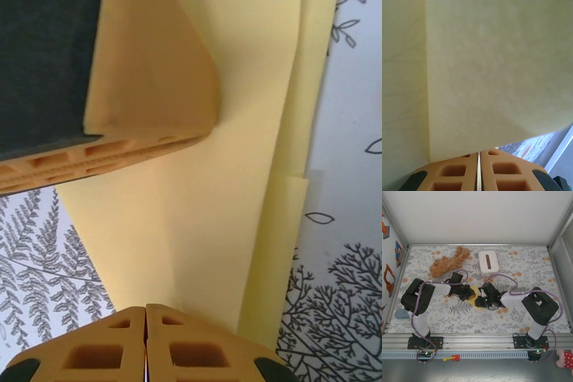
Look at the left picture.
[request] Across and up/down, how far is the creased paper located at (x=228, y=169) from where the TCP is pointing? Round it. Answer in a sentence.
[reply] For the TCP to aim directly at the creased paper located at (x=228, y=169), the required in-plane correction is 2 centimetres to the right and 4 centimetres up.
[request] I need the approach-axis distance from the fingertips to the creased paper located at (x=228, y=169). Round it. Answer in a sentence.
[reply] Counting only the direction the gripper points, the creased paper located at (x=228, y=169) is ahead of the jaw tips by 1 centimetre.
